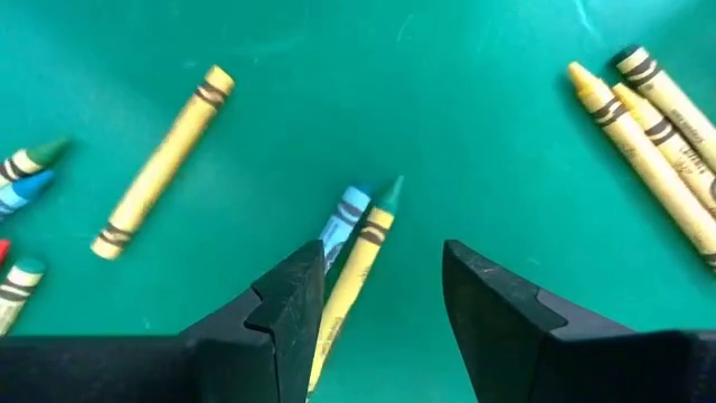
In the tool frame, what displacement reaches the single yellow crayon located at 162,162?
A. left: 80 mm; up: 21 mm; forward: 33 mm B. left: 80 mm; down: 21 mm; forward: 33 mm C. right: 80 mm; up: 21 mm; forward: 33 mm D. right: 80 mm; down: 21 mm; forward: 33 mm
A

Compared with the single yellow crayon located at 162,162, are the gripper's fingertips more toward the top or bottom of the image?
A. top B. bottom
B

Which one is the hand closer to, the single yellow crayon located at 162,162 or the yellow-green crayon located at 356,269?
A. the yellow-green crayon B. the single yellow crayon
A

